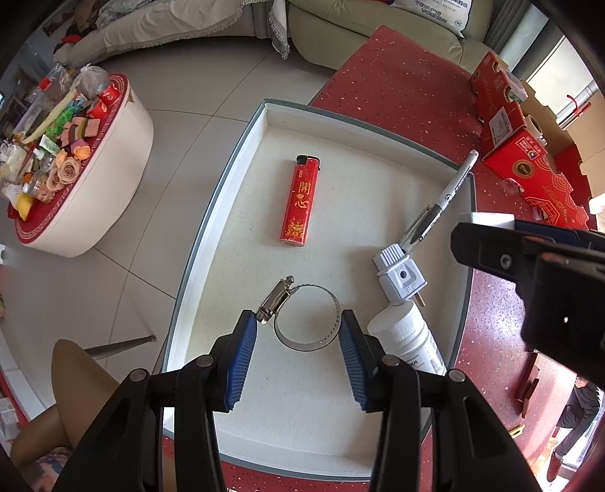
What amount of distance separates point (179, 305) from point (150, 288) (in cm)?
73.5

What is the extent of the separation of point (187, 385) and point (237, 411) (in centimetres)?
12.7

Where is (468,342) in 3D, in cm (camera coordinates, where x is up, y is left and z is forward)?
(-8.4, -17.1, 17.4)

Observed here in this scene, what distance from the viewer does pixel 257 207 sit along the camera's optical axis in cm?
18.4

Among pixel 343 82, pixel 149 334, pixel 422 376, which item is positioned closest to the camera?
pixel 422 376

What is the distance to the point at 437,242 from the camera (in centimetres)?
18.4

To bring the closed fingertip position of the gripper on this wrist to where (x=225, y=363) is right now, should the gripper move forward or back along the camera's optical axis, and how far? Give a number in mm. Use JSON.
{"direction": "back", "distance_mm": 54}

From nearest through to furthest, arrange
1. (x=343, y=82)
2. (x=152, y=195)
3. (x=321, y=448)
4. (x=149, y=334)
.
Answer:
(x=321, y=448) → (x=343, y=82) → (x=149, y=334) → (x=152, y=195)

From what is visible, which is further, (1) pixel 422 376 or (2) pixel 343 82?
(2) pixel 343 82

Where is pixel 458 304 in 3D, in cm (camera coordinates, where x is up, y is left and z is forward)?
(-3.8, -13.3, 15.5)

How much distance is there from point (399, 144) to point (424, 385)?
18.7 cm

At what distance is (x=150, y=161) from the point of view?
0.796 metres

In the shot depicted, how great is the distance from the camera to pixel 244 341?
92 millimetres

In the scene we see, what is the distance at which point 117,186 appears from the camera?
61.9 centimetres

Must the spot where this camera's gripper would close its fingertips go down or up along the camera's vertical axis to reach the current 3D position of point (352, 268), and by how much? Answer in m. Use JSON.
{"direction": "up", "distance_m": 0.027}

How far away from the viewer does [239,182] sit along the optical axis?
0.600 ft

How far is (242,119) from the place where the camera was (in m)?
0.837

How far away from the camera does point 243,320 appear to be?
4.17 inches

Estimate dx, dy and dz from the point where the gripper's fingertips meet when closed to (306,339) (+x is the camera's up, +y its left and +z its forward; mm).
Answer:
(-25, -8, 36)

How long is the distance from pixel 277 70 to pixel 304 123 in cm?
109.7

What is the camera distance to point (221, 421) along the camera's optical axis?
154mm

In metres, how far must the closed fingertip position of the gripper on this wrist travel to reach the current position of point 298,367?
0.058

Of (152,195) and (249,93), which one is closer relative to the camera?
(152,195)

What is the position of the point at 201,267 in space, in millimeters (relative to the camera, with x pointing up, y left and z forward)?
(-7, 69, 159)

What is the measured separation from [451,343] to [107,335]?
42.27 inches

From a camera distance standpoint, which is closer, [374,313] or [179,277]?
[374,313]

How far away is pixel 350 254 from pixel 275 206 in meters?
0.072
